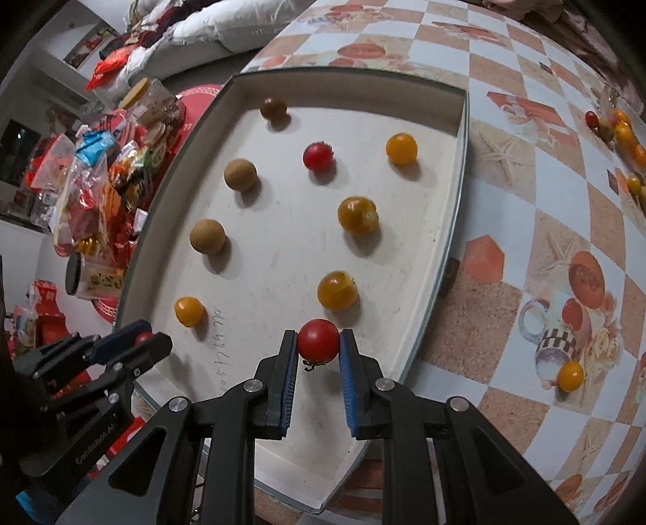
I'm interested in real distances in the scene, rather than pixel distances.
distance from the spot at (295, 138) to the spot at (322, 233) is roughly 3.4 inches
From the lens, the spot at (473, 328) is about 5.0 inches away.
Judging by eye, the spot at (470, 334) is 5.0 inches from the camera.
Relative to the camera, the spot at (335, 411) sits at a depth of 5.4 inches.
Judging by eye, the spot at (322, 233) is 6.1 inches from the camera.
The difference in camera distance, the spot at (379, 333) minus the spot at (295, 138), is -1.5 inches.
